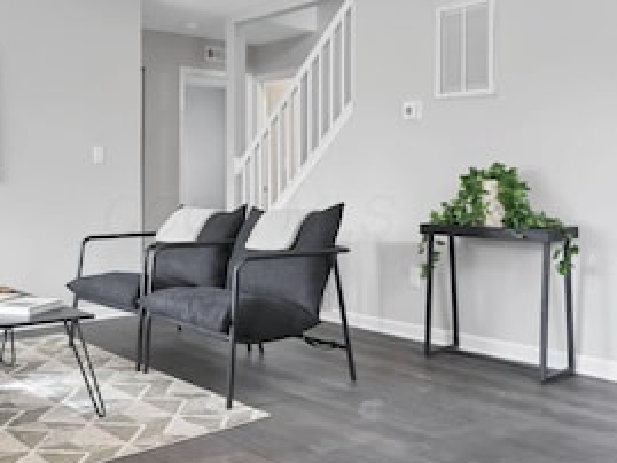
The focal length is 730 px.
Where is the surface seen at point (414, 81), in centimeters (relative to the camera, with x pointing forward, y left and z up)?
(486, -67, 99)

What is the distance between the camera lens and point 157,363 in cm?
407

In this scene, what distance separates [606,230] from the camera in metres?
3.99

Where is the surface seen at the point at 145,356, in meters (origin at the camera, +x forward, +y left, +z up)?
(4.01, 0.91, -0.69)

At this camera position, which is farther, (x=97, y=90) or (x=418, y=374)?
(x=97, y=90)

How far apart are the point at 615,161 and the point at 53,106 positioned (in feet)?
12.1

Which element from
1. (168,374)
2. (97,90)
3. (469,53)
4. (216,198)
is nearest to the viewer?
(168,374)

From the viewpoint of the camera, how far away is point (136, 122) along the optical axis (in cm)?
566

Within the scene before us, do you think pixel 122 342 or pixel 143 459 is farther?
pixel 122 342

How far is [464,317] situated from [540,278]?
0.58 metres

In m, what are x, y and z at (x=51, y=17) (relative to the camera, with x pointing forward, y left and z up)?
(5.13, 1.87, 1.55)

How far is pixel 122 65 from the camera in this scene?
555cm

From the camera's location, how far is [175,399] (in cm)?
339

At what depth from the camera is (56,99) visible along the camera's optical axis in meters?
5.17

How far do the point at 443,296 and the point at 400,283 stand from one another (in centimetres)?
34

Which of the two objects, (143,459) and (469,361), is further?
(469,361)

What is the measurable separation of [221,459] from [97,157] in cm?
330

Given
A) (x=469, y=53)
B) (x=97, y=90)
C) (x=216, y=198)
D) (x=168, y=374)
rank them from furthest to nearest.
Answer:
(x=216, y=198) → (x=97, y=90) → (x=469, y=53) → (x=168, y=374)

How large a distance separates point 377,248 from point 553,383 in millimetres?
1616

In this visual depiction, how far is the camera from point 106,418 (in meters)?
3.10

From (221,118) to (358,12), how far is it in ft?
10.1

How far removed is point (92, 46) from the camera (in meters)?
5.37

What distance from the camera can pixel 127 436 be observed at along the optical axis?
9.53 feet
